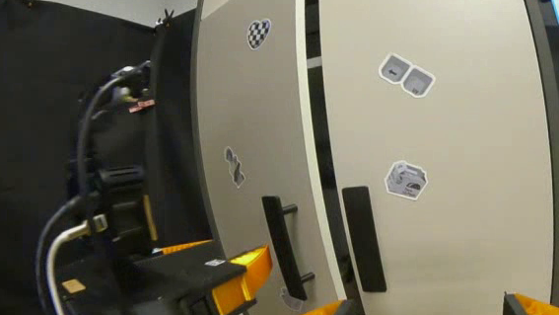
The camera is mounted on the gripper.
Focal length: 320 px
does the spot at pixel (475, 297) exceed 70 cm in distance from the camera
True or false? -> false
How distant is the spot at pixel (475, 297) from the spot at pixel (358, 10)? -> They're about 42.7 cm apart.
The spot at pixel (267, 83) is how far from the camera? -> About 33.3 cm from the camera.
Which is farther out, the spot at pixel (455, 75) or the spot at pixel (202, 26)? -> The spot at pixel (202, 26), it's more distant.
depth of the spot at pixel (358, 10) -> Somewhere near 33.8 cm.
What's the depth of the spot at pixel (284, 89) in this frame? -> I'd say 31.2 cm.
